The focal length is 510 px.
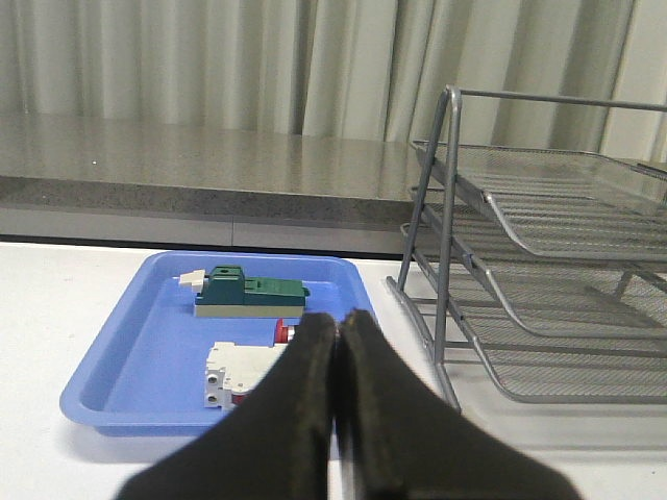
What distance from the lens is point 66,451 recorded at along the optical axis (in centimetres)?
36.7

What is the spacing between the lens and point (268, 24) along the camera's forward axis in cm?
122.8

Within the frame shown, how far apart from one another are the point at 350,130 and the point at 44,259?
800mm

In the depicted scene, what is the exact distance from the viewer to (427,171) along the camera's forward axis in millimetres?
563

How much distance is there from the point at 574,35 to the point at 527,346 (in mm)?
1011

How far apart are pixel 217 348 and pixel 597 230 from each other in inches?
13.83

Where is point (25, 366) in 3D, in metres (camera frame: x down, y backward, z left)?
(0.124, -0.457, 0.274)

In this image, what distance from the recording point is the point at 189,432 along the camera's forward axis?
1.224 ft

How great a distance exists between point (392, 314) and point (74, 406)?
14.06 inches

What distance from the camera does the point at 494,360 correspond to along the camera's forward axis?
0.514 m

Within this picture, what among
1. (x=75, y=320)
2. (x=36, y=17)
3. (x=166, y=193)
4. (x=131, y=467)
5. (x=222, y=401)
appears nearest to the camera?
(x=131, y=467)

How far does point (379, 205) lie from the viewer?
2.460 ft

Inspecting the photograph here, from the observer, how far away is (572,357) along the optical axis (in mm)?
526

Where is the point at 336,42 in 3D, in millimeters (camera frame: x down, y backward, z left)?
(-448, -1246, -4)

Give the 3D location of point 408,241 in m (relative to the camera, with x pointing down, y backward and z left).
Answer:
(0.018, -0.628, -0.091)

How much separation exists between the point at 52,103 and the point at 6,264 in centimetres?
71.3

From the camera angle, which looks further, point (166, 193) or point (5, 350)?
point (166, 193)

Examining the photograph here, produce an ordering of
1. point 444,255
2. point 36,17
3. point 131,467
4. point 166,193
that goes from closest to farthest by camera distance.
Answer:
point 131,467, point 444,255, point 166,193, point 36,17

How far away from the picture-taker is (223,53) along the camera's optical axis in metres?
1.223

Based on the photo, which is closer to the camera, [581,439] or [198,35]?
[581,439]

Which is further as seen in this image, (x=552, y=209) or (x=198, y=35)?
(x=198, y=35)

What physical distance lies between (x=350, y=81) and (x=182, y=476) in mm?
1252

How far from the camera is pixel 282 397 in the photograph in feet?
0.267
